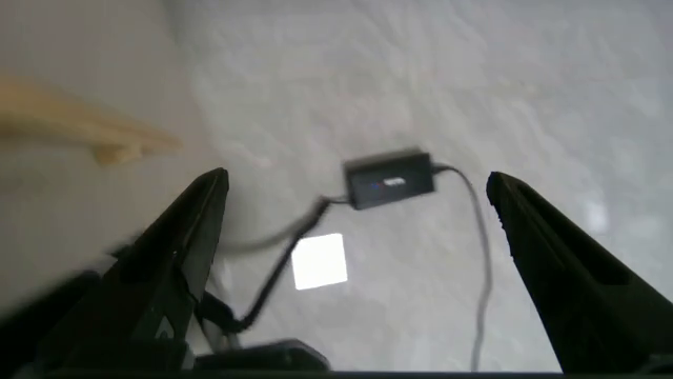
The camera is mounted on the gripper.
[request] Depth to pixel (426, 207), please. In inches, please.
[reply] around 34.5 in
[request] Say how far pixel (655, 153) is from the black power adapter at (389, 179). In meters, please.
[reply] around 0.899 m
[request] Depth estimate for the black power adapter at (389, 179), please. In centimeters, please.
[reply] around 81.2 cm
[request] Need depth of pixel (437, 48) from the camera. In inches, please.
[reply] around 32.7 in
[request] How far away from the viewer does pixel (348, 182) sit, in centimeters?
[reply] around 81.0 cm
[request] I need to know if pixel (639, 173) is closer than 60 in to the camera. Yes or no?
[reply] yes
